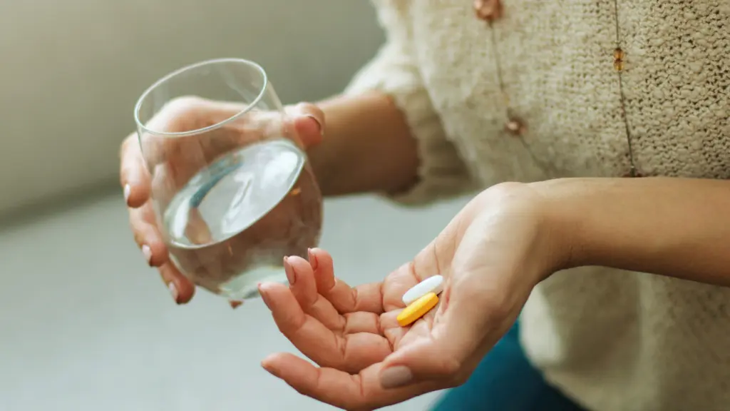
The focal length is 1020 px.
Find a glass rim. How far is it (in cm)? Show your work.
Pixel: (191, 68)
Endpoints: (134, 116), (267, 75)
Apparent size = sqrt((267 - 134)^2 + (116 - 75)^2) = 139 px
Real size: about 6.3 cm
Distance from the camera = focal length * real size / apparent size = 1020 * 6.3 / 139 = 46.2 cm
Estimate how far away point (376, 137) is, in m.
0.61
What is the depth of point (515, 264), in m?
0.40
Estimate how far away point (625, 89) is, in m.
0.47
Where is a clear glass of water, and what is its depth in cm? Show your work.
Pixel: (226, 177)
Endpoints: (193, 65), (256, 295)
Apparent size = sqrt((256 - 193)^2 + (295 - 65)^2) = 238 px
Real size: about 10.4 cm
Distance from the camera = focal length * real size / apparent size = 1020 * 10.4 / 238 = 44.6 cm
